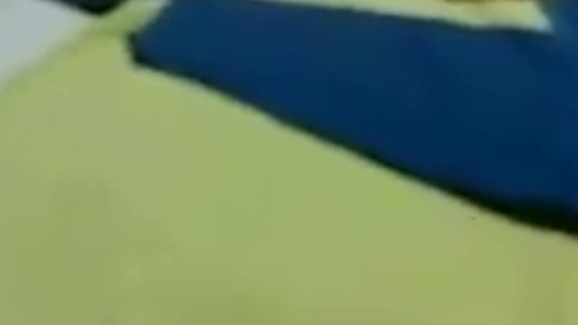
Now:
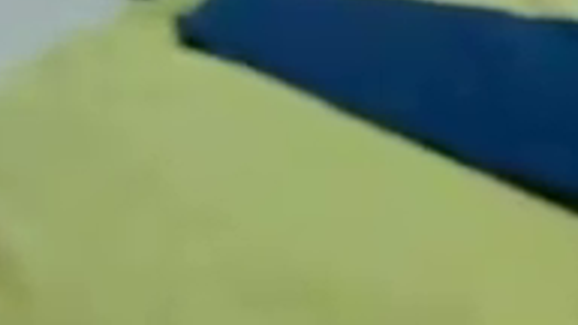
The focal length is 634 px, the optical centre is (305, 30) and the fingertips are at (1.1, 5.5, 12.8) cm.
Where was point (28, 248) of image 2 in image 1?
out of view
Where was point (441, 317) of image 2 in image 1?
out of view
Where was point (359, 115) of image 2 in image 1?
[306, 130]
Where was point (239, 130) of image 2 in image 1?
[188, 147]
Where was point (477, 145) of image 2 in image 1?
[423, 158]
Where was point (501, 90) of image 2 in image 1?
[448, 101]
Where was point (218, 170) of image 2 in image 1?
[168, 187]
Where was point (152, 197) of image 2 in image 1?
[104, 215]
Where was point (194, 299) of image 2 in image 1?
[145, 316]
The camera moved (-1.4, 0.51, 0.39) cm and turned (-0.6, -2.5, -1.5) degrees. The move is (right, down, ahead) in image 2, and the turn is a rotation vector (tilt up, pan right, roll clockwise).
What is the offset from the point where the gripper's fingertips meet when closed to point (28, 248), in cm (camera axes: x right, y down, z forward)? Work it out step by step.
Same point in image 1: out of view, so can't triangulate
Depth ≈ 25.9 cm
Right of the camera ≈ -12.7 cm
Down from the camera ≈ 10.0 cm
Offset = (right, down, depth) - fingertips = (-12.7, 10.0, 25.9) - (1.1, 5.5, 12.8) = (-13.8, 4.5, 13.1) cm
Between the fingers? no
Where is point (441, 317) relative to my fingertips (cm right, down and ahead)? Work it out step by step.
Same point in image 1: out of view, so can't triangulate
Depth ≈ 21.2 cm
Right of the camera ≈ 4.9 cm
Down from the camera ≈ 10.5 cm
Offset = (right, down, depth) - fingertips = (4.9, 10.5, 21.2) - (1.1, 5.5, 12.8) = (3.8, 5.0, 8.4) cm
Between the fingers? no
